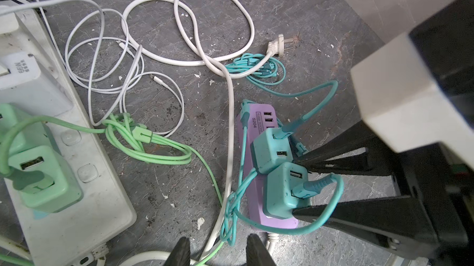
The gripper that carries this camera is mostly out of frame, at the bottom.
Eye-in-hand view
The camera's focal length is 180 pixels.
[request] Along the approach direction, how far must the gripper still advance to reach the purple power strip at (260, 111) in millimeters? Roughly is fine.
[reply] 173
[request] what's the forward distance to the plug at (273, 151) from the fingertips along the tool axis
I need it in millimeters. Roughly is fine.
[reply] 99
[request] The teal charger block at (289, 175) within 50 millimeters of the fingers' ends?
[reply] No
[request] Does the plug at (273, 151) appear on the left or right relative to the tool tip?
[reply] right
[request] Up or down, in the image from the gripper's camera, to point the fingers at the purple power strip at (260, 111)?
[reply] up
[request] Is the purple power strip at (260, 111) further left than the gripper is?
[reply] No
